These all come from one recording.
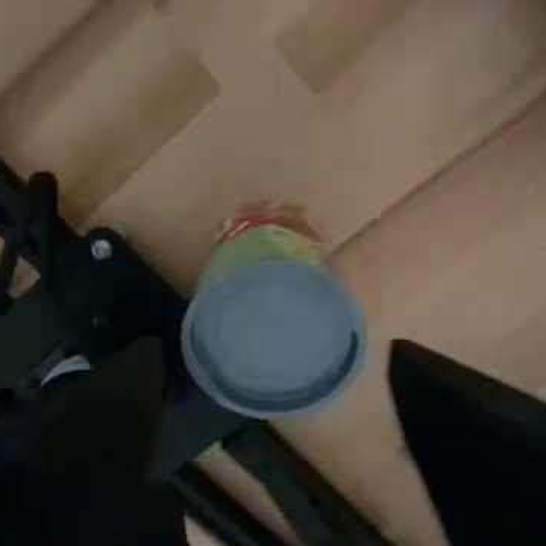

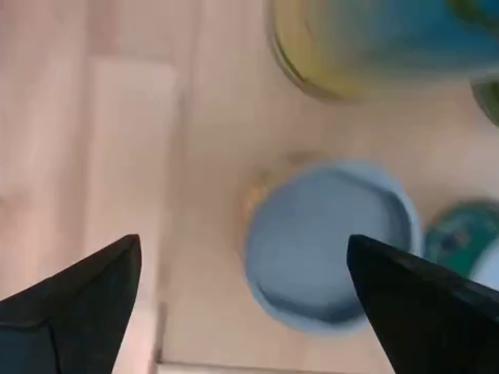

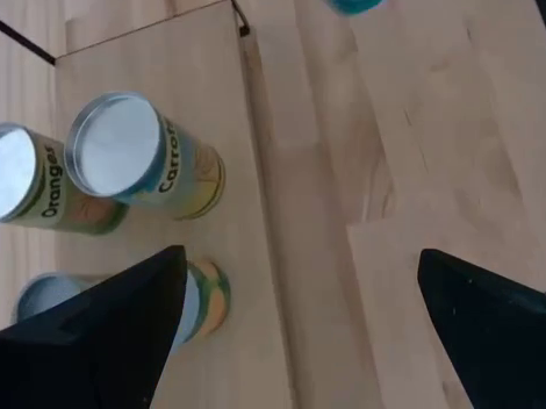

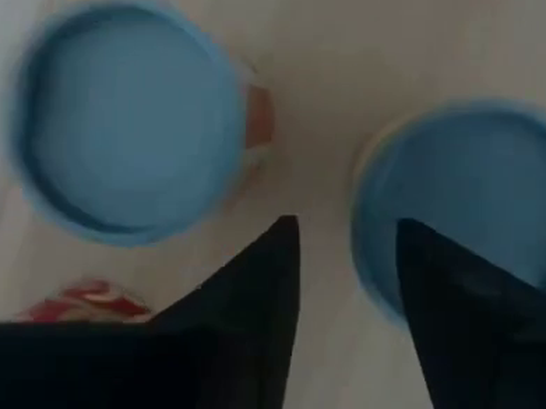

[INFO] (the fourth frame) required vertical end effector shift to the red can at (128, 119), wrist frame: 1.0 in up
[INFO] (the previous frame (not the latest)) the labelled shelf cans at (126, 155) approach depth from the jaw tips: 4.9 in
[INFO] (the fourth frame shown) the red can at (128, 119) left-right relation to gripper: left
